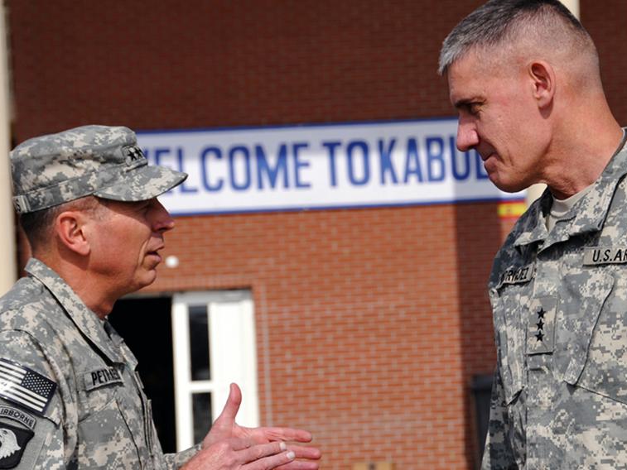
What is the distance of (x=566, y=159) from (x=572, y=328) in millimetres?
419

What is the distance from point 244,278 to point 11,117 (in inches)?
98.5

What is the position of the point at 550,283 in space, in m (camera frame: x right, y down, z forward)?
(0.58, 0.12, 2.63)

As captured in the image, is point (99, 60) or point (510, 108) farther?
point (99, 60)

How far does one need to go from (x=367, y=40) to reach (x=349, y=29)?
18 centimetres

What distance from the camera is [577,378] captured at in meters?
2.47

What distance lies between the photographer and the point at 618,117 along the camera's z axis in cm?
912

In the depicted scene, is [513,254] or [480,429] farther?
[480,429]

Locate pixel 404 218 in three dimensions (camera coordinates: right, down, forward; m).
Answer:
(0.77, -0.14, 9.02)

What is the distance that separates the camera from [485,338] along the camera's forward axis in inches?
352

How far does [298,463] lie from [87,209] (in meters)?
0.89

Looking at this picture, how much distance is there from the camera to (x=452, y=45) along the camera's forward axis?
2.68 meters

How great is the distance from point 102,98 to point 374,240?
8.47 ft

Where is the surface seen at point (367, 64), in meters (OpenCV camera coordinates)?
(0.45, -1.44, 8.98)

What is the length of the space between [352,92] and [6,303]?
21.6 ft

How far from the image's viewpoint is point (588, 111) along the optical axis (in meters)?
2.60

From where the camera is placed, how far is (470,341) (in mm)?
8957

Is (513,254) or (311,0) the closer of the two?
(513,254)

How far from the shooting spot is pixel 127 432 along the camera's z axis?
104 inches

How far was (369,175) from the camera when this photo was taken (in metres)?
8.98

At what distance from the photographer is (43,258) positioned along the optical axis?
9.26 feet
